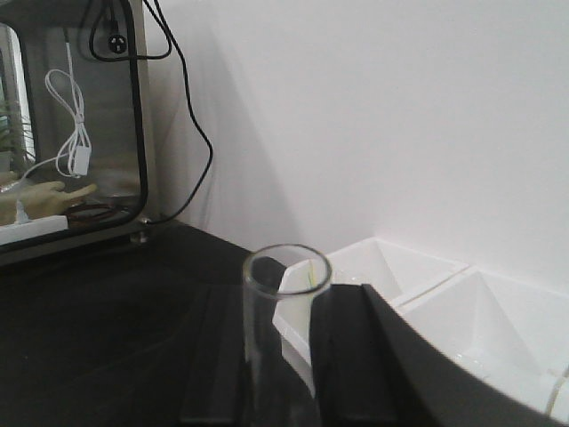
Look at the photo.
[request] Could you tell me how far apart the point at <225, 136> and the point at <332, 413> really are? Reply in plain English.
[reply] It comes to 0.919 m.
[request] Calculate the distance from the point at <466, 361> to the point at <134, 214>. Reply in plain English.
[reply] Roughly 0.720 m.
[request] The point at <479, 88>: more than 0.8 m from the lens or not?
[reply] no
